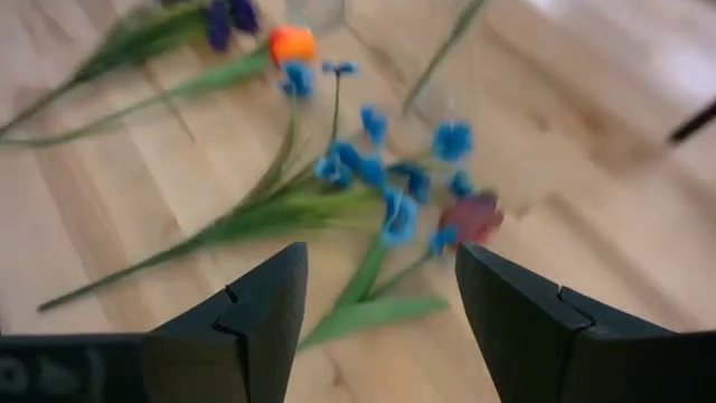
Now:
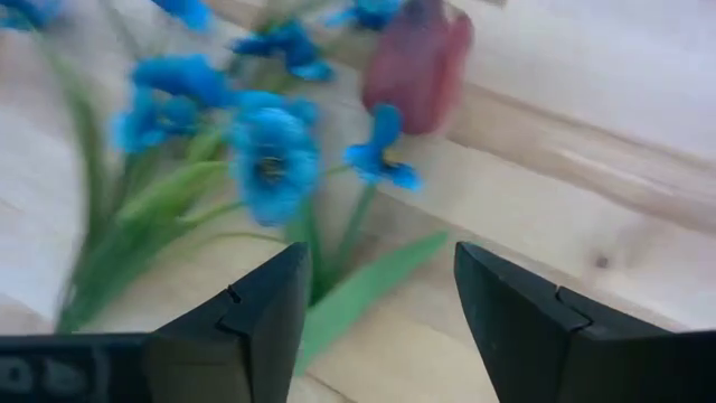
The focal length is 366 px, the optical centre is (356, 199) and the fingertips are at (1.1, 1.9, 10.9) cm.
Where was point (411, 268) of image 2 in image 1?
[422, 311]
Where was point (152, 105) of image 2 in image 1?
[335, 163]
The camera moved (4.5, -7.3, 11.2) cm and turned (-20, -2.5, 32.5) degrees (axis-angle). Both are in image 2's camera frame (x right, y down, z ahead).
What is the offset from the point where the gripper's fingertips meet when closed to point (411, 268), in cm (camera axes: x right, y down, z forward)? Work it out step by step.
Same point in image 1: (422, 311)
Lens distortion: small
With the camera's turn undone = (422, 311) rotated by (20, 2.5, -32.5) degrees = (450, 131)
Parallax in y = 131 − 268 = -137 px
Pixels from centre = 131 − 199 = -68 px
Depth = (focal length × move down − pixels from centre × move ahead) ÷ parallax = (366 × (-7.3) − (-68) × 11.2) ÷ (-137) = (-2671.8 − (-761.6)) ÷ (-137) = -1910.2 ÷ (-137) = 13.9 cm
Right of the camera = (x − centre x) × depth ÷ focal length = (411 − 356) × 13.9 ÷ 366 = 2.1 cm
Down from the camera = (y − centre y) × depth ÷ focal length = (268 − 199) × 13.9 ÷ 366 = 2.6 cm
Offset = (right, down, depth) − fingertips = (2.1, 2.6, 13.9) − (1.1, 1.9, 10.9) = (1.0, 0.7, 3.0) cm
Is that point where the fingertips would close? no
